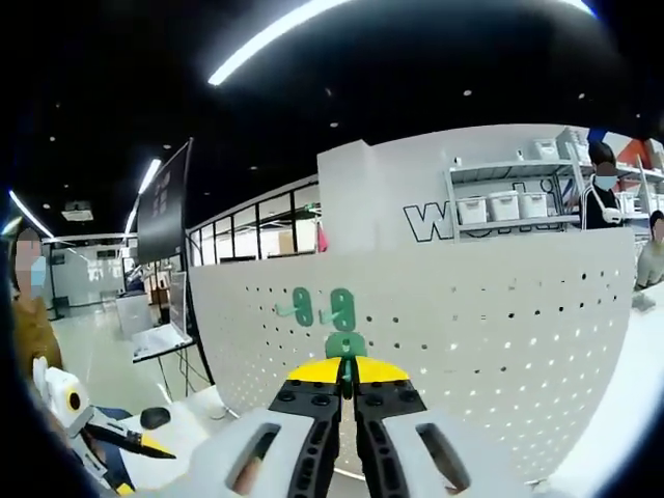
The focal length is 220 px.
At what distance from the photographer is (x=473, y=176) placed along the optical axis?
1929 millimetres

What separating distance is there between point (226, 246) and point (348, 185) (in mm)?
3684

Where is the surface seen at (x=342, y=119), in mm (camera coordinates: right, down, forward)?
(-21, -1702, 2378)

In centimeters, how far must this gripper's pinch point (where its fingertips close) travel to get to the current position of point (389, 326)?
7.0

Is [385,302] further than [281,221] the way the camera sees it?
No

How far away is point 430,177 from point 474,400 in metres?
2.65

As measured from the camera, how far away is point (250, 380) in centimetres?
31.3

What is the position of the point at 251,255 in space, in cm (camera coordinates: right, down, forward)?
(-199.9, 0.1, 443.9)

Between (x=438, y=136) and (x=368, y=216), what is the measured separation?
1393 millimetres

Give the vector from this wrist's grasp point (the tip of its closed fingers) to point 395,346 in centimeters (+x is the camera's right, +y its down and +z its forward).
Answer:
(3.6, 2.8, 6.1)

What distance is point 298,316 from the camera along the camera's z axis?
242mm

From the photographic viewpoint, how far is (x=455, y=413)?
0.520 ft

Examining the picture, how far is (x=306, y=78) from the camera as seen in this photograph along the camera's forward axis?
1.64 metres

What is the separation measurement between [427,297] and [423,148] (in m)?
2.77

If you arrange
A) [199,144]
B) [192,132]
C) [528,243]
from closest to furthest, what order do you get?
[528,243], [192,132], [199,144]

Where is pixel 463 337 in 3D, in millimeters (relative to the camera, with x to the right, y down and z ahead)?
(101, 70, 158)

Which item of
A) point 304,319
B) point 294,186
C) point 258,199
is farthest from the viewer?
point 258,199

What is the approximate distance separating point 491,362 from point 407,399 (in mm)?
138

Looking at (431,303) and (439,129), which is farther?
(439,129)

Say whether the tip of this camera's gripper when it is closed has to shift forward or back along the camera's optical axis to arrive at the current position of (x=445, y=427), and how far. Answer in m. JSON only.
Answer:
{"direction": "back", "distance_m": 0.081}

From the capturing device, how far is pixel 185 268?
2.399ft

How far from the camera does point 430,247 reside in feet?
0.56

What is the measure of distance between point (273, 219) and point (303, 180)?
1025 millimetres

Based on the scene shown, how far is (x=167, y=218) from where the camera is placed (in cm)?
53.2

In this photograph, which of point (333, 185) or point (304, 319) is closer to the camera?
point (304, 319)

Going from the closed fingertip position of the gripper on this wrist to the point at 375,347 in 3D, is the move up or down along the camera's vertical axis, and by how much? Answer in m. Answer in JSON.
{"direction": "down", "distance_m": 0.033}

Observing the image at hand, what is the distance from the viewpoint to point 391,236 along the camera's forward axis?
2.67 m
